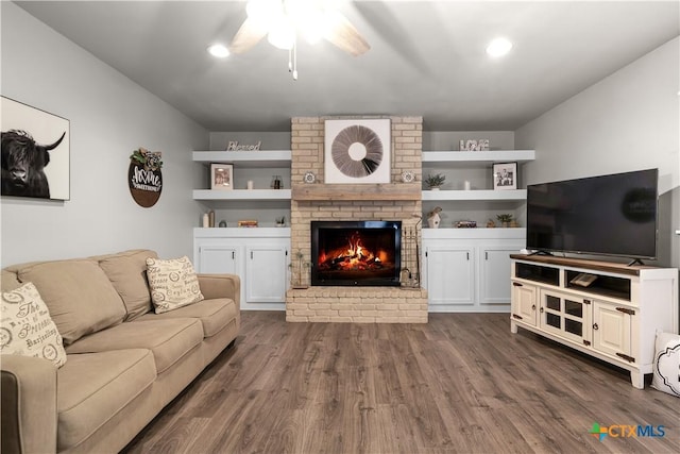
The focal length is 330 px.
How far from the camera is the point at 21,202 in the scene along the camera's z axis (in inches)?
82.7

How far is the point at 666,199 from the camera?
252 centimetres

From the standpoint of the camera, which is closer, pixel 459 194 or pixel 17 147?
pixel 17 147

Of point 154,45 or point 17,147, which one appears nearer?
point 17,147

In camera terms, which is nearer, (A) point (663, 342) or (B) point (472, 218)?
(A) point (663, 342)

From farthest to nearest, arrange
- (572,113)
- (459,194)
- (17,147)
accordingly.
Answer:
(459,194) > (572,113) > (17,147)

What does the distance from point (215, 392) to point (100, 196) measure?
1875 mm

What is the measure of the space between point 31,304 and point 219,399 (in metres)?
1.16

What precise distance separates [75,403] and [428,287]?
373 cm

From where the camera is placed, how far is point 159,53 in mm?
2678

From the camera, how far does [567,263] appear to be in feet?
9.25

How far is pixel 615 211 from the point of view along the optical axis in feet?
8.67

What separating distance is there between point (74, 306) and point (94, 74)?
1922mm

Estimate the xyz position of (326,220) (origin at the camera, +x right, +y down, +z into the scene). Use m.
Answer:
(-0.17, -0.08, 4.27)

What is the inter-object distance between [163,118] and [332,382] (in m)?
3.30

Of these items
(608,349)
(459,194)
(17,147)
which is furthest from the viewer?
(459,194)

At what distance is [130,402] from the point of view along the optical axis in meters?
1.61

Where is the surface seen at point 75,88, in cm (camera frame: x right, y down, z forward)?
(-200, -105, 254)

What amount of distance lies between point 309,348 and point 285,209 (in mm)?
2347

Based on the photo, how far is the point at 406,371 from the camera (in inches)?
100

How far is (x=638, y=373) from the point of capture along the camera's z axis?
7.55 feet

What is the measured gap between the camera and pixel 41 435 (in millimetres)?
1162

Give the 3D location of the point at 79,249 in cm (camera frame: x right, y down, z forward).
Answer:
(-199, 17, 255)
